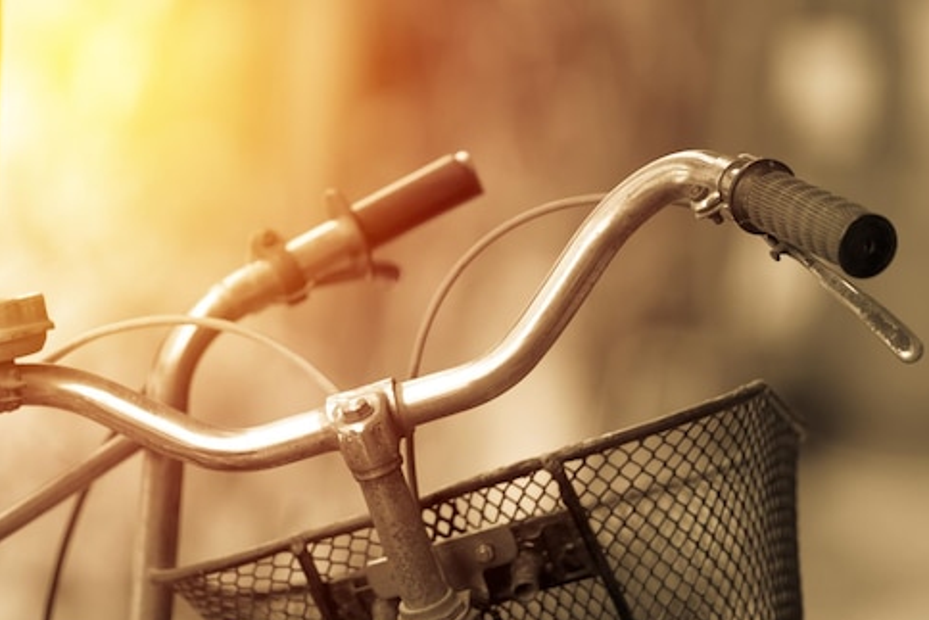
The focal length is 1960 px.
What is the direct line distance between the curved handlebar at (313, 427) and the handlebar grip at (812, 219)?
approximately 272 millimeters
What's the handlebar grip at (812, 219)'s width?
approximately 28 millimeters
